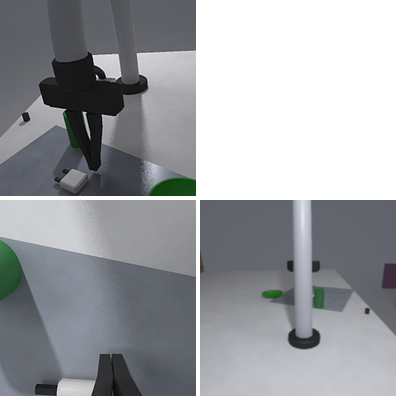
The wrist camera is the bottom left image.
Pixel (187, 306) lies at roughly 13cm from the camera.
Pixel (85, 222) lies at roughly 11cm from the camera.
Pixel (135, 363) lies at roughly 14cm from the camera.
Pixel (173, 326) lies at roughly 13cm from the camera.
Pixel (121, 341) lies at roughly 13cm from the camera.
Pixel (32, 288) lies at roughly 12cm from the camera.
